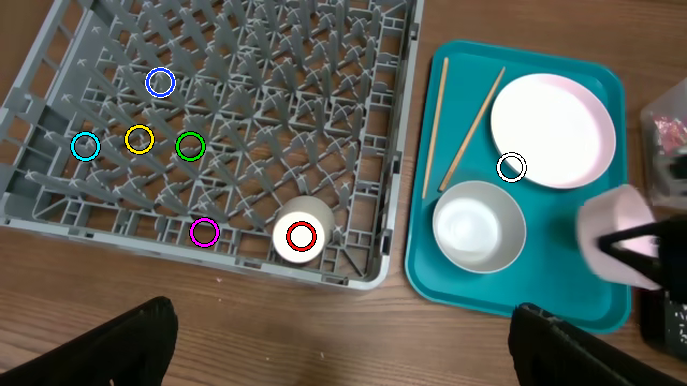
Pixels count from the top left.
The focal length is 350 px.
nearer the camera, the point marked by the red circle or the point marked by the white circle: The point marked by the red circle.
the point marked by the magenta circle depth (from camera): 47 centimeters.
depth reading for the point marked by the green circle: 50 centimeters.
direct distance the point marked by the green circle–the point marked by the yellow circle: 8 centimeters.
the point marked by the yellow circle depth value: 51 centimeters.
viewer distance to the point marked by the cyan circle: 48 centimeters.
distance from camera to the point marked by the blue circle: 48 centimeters.
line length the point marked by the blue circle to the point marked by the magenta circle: 22 centimeters.
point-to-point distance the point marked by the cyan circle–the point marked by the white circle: 60 centimeters.
